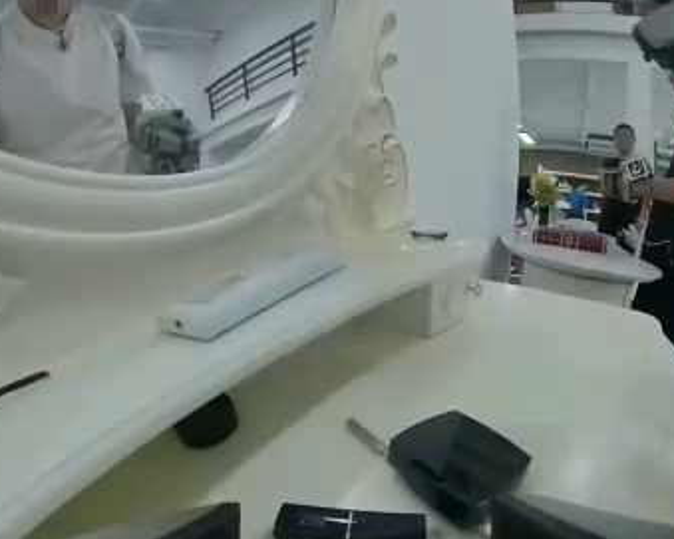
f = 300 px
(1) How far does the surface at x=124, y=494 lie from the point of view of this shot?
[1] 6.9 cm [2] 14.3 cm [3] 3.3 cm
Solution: [2] 14.3 cm
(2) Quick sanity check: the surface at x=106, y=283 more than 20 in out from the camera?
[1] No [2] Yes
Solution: [1] No
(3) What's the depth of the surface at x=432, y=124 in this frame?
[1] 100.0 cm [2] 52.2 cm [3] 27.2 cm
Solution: [2] 52.2 cm
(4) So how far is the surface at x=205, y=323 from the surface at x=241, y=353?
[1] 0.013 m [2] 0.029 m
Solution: [2] 0.029 m
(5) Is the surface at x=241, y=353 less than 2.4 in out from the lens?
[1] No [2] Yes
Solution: [1] No
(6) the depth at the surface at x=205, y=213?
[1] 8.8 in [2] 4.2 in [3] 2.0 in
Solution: [1] 8.8 in
